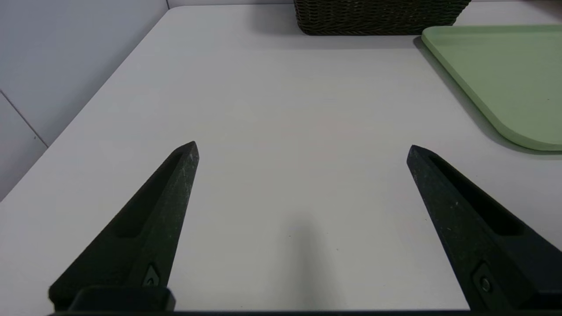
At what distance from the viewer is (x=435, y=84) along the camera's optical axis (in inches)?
13.07

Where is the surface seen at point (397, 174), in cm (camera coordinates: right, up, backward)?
(9.7, -1.2, -23.5)

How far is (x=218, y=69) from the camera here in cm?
37.1

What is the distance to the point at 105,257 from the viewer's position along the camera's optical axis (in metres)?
0.066

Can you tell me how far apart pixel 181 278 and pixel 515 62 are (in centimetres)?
45.5

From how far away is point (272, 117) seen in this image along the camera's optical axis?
294 mm

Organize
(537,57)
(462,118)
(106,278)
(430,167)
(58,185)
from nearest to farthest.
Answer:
(106,278), (430,167), (58,185), (462,118), (537,57)

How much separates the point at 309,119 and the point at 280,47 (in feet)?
0.576

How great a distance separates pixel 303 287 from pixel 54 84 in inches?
12.41

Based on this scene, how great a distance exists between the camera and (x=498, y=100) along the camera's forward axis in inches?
11.85

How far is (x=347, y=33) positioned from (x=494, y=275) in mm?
429

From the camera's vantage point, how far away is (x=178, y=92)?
333 mm

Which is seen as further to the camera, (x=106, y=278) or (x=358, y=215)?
(x=358, y=215)

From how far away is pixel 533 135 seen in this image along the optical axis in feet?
0.849

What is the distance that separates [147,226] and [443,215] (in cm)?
9.4

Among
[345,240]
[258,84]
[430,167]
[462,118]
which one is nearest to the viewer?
[430,167]

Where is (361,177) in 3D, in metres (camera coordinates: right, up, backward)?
(0.066, -0.014, -0.233)

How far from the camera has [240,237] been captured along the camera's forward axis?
0.647 ft

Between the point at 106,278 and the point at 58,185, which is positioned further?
the point at 58,185

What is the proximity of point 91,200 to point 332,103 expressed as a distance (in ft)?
0.796

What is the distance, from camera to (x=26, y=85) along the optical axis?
0.845 ft

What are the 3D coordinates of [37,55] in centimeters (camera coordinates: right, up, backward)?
(-23.4, 10.0, -27.0)
